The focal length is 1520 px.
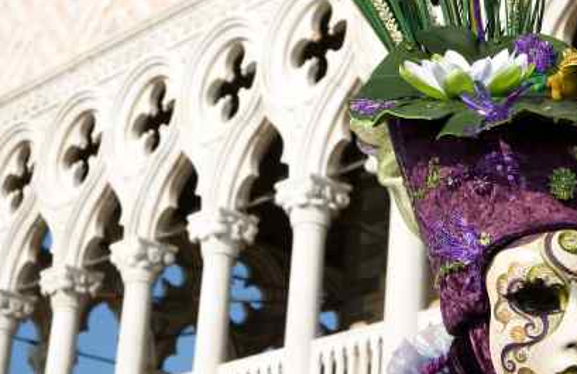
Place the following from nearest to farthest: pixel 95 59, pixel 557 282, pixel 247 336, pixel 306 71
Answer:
pixel 557 282 < pixel 306 71 < pixel 95 59 < pixel 247 336

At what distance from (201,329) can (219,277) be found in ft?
1.27

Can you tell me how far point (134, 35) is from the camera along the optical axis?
11.9 m

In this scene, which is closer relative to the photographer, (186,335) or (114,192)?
(114,192)

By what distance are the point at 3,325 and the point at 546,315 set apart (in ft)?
35.2

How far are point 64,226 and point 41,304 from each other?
356cm

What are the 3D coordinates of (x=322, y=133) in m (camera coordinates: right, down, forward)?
(0.22, -0.35, 9.90)

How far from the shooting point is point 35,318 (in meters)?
15.5

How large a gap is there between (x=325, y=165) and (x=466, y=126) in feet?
25.0

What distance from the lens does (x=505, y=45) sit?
2419 millimetres

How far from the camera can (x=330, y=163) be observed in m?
9.92

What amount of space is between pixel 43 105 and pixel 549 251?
35.7ft

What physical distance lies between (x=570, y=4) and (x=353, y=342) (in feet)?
7.88

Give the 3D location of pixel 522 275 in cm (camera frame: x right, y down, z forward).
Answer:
(36, 14, 230)

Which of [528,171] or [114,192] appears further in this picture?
[114,192]

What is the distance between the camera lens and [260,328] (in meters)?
15.1

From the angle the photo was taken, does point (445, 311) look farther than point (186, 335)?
No

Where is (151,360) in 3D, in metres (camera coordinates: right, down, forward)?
(-1.35, 1.71, 14.88)

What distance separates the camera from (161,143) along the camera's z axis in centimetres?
1139

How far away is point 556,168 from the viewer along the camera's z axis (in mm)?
2310

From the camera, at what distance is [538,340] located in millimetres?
2283

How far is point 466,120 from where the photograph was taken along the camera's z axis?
224cm

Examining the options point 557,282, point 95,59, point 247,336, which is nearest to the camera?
point 557,282
